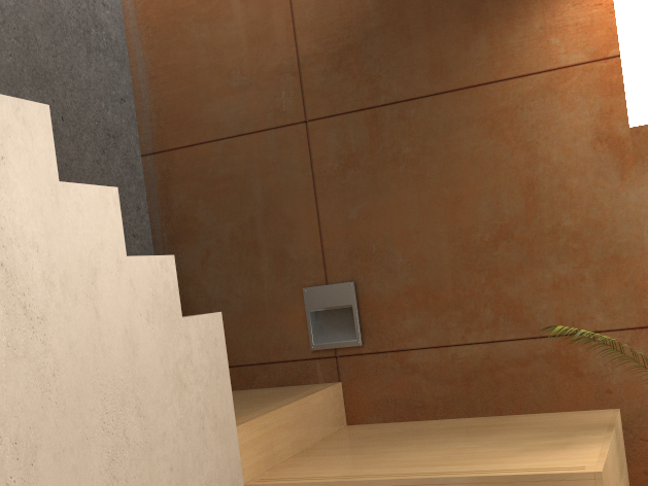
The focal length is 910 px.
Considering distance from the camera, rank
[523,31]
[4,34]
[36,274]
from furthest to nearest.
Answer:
[523,31], [4,34], [36,274]

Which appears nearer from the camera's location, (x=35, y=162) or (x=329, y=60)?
(x=35, y=162)

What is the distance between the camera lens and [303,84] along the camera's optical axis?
378cm

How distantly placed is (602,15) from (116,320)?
2138mm

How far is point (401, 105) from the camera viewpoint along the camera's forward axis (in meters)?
3.64

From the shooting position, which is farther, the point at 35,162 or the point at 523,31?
the point at 523,31

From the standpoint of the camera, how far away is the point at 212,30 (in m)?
3.93

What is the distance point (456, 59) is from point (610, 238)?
0.88 meters

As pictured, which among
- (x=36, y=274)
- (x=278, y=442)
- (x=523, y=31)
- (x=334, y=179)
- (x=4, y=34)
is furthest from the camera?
(x=334, y=179)

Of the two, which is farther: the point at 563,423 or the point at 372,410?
the point at 372,410

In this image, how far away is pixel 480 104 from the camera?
11.6 ft

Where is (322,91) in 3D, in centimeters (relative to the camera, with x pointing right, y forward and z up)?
(-1, 376, 61)

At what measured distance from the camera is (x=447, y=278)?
141 inches

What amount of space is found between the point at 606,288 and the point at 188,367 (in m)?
1.64

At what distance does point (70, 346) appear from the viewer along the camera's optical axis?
2062 mm

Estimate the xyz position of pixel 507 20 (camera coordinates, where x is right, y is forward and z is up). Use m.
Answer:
(0.68, 3.51, 0.82)

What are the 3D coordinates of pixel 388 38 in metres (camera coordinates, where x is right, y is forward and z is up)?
(0.25, 3.66, 0.80)

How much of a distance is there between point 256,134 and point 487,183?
3.25ft

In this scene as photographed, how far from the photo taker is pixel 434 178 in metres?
3.60

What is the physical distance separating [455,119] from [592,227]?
65 centimetres

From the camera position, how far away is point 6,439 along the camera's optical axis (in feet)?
5.95

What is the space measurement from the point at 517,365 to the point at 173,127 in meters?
1.77

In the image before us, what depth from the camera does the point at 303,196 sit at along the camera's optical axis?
3.79 metres
